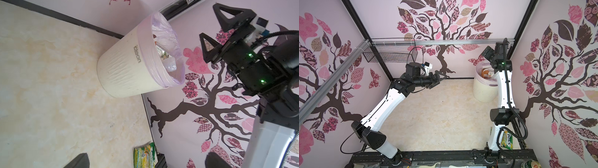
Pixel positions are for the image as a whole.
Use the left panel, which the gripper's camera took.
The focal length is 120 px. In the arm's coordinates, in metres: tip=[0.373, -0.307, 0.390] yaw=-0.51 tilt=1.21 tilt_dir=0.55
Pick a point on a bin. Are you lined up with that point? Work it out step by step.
Bin: pixel (120, 68)
Spot straight below the gripper: (17, 162)
Offset right in the image: about 0.148 m
Offset up in the image: about 0.273 m
Image right, in the arm's axes = (cos(yaw), sin(yaw)) = (cos(-0.51), sin(-0.51)) = (0.873, -0.488)
Image up, in the arm's axes = (-sin(yaw), cos(yaw)) = (0.488, 0.873)
Move = offset right * image right + offset up * image up = 0.148 * (0.873, -0.488) + 0.273 * (0.488, 0.873) = (0.262, 0.166) m
Goal = tip + move = (0.373, -0.307) + (0.262, 0.166) = (0.635, -0.141) m
Length of the move = sqrt(0.262^2 + 0.166^2) = 0.310 m
Lined up (within 0.02 m)? 0.310 >= 0.02, so no
